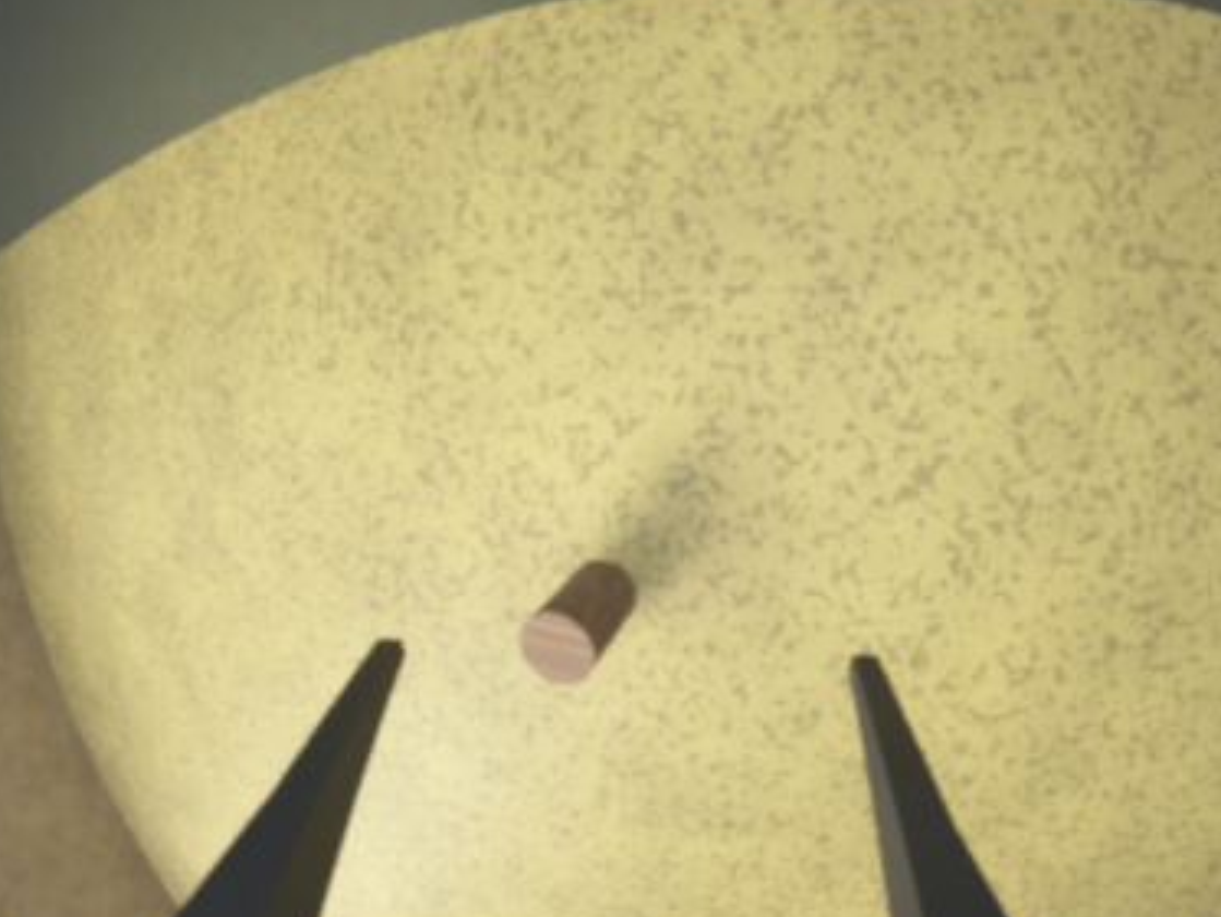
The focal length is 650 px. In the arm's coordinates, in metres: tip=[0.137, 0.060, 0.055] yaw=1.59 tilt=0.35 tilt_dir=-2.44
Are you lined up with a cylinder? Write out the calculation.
Cylinder: at (577, 623)
Where the gripper would land: (692, 544)
Error right in the image ≈ -0.022 m
Error up in the image ≈ -0.012 m
Image right, in the arm's axes = (cos(yaw), sin(yaw)) = (cos(1.59), sin(1.59)) = (-0.019, 1.000)
Image up, in the arm's axes = (-sin(yaw), cos(yaw)) = (-1.000, -0.019)
Move = error right × image right + error up × image up = -0.022 × (-0.019, 1.000) + (-0.012) × (-1.000, -0.019) = (0.012, -0.022) m
New position = tip + move = (0.137, 0.060) + (0.012, -0.022) = (0.149, 0.038) m
Length of the move = √(0.012² + (-0.022)²) = 0.025 m
Lined up (within 0.02 m)? 0.025 ≥ 0.02, so no
